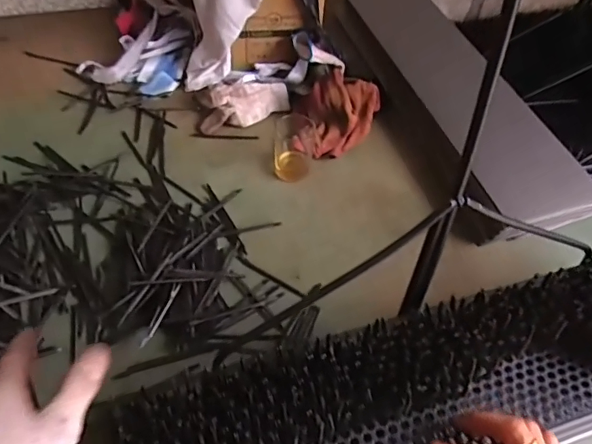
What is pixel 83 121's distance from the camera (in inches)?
31.04

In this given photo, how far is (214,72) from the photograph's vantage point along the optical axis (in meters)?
0.85

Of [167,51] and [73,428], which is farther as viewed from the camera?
[167,51]

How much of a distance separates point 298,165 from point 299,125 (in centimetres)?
7.8

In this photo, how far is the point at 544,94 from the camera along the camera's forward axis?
1181 mm

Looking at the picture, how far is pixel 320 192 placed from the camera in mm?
725

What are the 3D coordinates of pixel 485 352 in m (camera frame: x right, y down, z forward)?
(0.165, 0.114, 0.432)

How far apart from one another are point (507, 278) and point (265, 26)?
543 mm

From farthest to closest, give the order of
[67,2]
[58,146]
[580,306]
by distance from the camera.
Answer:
[67,2], [58,146], [580,306]

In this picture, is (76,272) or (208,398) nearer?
(208,398)

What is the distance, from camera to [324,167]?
0.75 m

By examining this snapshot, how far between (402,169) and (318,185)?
13.2 cm

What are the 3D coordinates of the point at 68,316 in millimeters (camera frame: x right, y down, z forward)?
(-265, 110, 577)

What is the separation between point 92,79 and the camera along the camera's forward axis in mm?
846

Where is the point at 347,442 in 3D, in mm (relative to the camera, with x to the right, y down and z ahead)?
(43, 187, 419)

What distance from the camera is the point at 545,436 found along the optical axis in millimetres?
391

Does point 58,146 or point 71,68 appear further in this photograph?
point 71,68

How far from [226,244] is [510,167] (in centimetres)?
44.5

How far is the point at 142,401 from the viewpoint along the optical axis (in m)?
0.41

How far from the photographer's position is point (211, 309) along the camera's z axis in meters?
0.59

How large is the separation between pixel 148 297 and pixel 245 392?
0.22m

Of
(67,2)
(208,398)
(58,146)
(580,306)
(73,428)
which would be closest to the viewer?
(73,428)

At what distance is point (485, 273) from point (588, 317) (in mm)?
226
